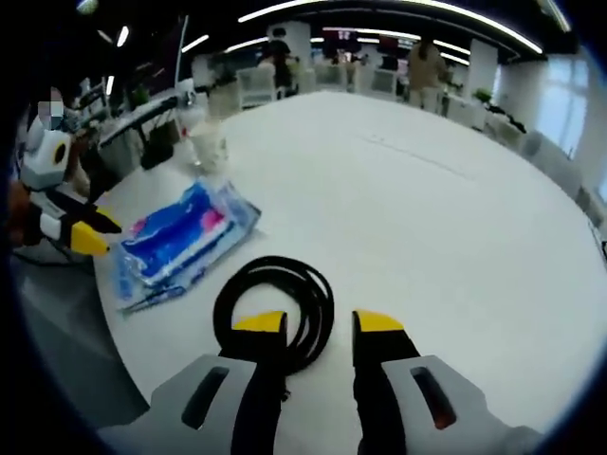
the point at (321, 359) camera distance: 0.13 m
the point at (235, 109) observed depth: 2.95 m
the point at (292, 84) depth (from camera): 2.85 m
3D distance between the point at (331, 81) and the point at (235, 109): 1.76 m
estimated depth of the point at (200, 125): 0.30 m
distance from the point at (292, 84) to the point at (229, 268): 3.60 m
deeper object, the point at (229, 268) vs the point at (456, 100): the point at (456, 100)
